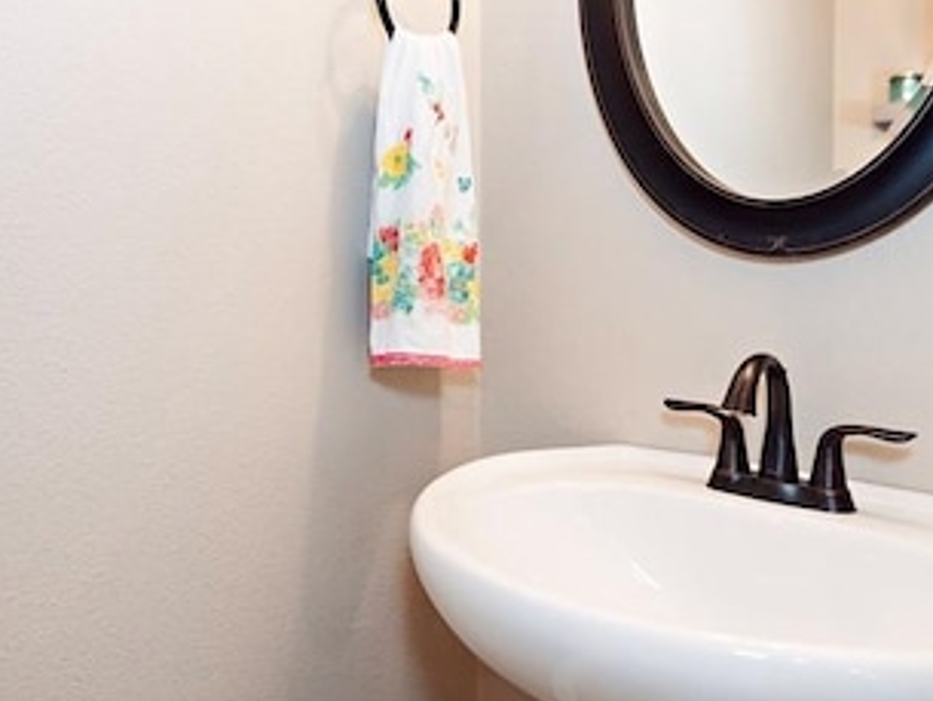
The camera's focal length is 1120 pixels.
pixel <139, 598> to the hand towel located at <423, 209> straight line: 47.8 cm
the hand towel located at <423, 209> z-depth: 118.4 cm
estimated 3D distance, pixel <885, 313> to pixel <29, 604>: 83.9 cm
estimated depth of pixel <885, 313>: 109.2 cm
greater camera distance (pixel <139, 598>, pixel <845, 674>): Pixel <139, 598>
